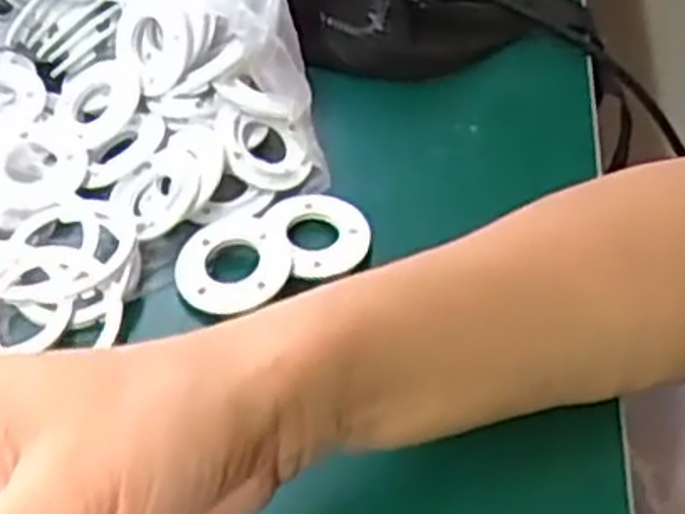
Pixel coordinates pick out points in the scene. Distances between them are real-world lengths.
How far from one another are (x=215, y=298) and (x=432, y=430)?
0.11m

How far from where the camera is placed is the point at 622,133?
1.916 feet

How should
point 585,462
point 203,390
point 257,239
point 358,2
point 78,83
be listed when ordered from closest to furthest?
point 203,390, point 585,462, point 257,239, point 78,83, point 358,2

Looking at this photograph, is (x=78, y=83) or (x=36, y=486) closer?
(x=36, y=486)

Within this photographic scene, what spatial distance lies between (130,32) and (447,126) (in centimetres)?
15.3

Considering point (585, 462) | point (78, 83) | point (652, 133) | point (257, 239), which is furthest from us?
point (652, 133)

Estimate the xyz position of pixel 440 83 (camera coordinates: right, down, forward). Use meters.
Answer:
(0.048, -0.086, 0.501)

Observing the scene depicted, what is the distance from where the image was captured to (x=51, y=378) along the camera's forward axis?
0.802 feet

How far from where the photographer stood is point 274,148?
0.45m

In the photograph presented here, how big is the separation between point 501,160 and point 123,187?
0.575ft

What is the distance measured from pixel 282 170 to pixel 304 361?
180mm

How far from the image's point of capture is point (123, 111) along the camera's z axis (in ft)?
1.46

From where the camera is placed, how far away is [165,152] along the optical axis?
42.6 centimetres

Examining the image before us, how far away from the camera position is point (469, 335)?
0.30 m

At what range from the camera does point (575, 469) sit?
34.0cm

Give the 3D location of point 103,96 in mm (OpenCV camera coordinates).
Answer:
(-108, -72, 452)

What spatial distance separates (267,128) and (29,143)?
101mm

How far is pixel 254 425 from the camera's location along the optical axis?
250 mm

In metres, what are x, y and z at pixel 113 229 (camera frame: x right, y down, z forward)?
(-0.091, -0.011, 0.402)

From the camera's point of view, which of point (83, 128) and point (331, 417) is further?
point (83, 128)

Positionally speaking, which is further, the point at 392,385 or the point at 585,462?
the point at 585,462

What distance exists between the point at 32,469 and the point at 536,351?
159 millimetres

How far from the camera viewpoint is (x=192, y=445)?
238mm
